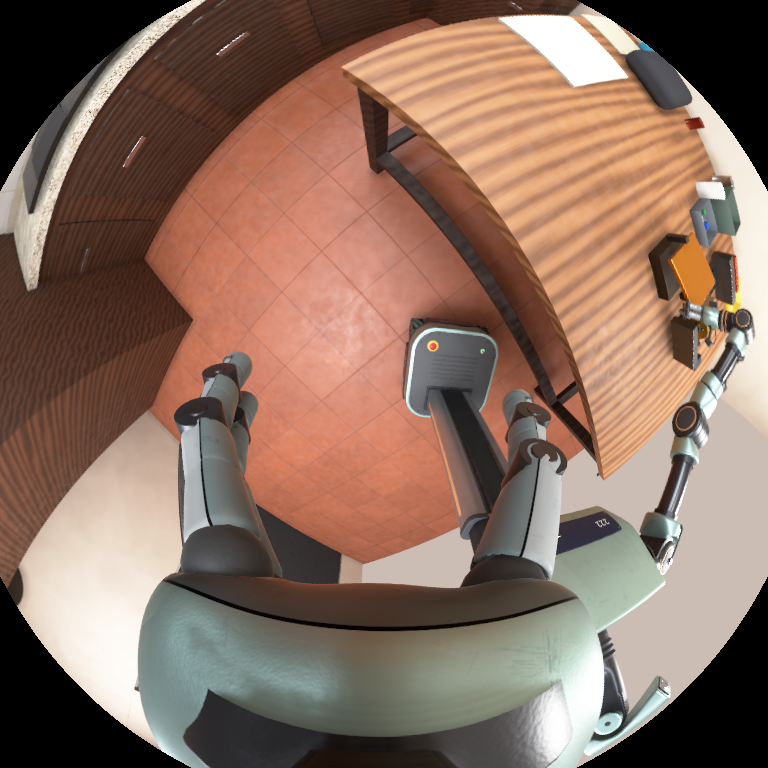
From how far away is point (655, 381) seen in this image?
600mm

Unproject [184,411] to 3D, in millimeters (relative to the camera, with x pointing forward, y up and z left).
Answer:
(65, -9, 63)

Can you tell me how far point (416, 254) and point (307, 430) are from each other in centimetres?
123.9

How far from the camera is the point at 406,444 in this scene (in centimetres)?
167.1

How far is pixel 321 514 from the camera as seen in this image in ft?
6.706

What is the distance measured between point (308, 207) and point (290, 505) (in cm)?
221.2

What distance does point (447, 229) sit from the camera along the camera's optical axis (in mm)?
912

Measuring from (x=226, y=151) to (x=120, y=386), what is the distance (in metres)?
1.410

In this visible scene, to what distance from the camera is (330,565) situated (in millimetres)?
2164

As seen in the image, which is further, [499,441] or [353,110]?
[499,441]

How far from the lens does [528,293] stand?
1225mm

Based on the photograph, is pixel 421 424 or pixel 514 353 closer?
pixel 514 353

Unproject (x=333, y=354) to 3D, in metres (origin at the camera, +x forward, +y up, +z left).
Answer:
(1.392, 0.161, 0.276)

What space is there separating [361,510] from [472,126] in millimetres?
2355

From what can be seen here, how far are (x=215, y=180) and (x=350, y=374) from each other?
142.6 centimetres

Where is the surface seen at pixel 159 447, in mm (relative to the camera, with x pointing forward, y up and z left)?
(1510, -519, 1835)

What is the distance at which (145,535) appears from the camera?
3.293 ft

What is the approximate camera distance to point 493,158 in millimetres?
365

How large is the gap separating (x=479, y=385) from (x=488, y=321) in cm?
37.9

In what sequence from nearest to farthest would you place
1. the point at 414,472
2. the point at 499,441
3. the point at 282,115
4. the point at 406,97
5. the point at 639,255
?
1. the point at 406,97
2. the point at 639,255
3. the point at 282,115
4. the point at 499,441
5. the point at 414,472

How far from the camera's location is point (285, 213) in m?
1.044

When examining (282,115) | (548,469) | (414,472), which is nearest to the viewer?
(548,469)
